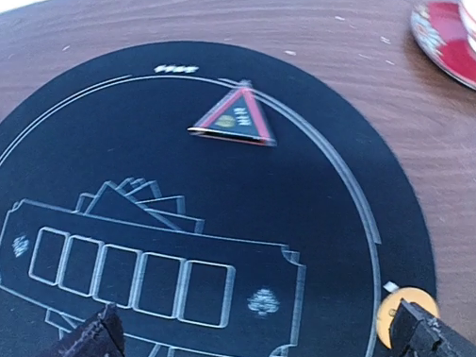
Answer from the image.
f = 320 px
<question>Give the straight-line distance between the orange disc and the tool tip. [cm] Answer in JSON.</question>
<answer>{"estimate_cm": 15.9}</answer>
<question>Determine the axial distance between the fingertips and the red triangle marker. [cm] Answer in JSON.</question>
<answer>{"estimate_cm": 19.8}</answer>
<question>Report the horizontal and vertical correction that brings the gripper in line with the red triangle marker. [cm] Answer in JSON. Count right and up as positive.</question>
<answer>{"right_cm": -1.8, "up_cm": 0.8}</answer>
